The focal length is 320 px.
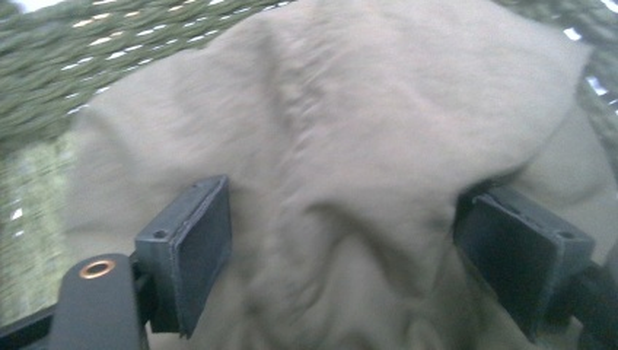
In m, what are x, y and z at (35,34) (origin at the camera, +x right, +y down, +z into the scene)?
(-0.135, -0.069, 0.155)

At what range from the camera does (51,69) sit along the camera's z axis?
0.172m

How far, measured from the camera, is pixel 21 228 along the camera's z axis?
0.599 ft

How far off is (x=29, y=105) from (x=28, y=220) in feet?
0.221

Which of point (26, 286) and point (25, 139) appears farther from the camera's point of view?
point (25, 139)

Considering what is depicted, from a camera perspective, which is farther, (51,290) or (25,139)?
(25,139)

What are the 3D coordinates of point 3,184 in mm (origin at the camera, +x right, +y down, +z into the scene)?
(-188, 6, 194)

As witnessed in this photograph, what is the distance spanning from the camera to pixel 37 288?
169 mm

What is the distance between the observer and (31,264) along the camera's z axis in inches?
6.85

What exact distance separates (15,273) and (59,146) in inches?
3.04

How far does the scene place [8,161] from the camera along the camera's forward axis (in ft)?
0.654

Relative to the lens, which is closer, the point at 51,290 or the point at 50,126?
the point at 51,290

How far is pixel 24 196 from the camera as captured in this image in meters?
0.190

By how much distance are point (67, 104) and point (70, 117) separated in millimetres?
11

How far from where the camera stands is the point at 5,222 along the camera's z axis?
185mm

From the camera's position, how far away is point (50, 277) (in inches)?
6.70

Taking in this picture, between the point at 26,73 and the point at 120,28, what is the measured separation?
0.178 feet

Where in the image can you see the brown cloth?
(350,146)
